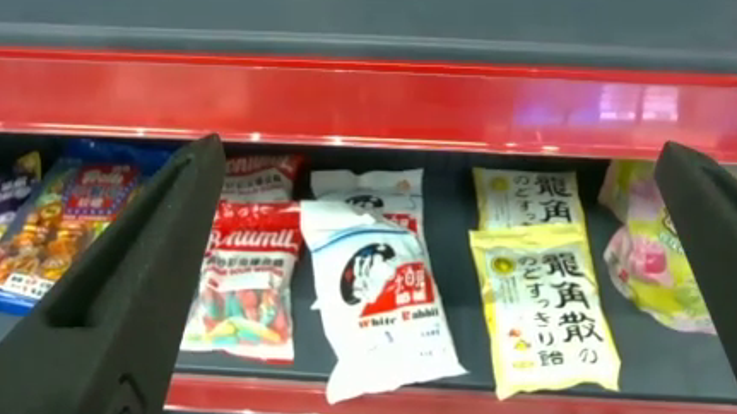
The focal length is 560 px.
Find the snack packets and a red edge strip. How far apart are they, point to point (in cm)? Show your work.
Snack packets: at (370, 293), depth ≈ 53.3 cm
Red edge strip: at (370, 88), depth ≈ 24.4 cm
Offset across the image ≈ 14.7 cm
Depth offset = 53.3 − 24.4 = 28.9 cm
Total distance = √(offset across the image² + depth offset²) = √(14.7² + 28.9²) = 32.4 cm
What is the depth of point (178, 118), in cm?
25.5
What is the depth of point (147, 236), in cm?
9.4
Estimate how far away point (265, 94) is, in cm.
24.9
